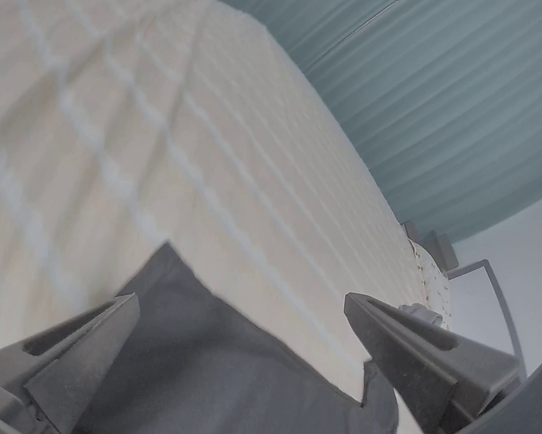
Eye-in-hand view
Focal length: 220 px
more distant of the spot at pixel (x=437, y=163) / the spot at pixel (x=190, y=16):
the spot at pixel (x=437, y=163)
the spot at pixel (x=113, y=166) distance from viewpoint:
0.153 m
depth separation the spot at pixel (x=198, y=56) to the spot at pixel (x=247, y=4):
0.778 m
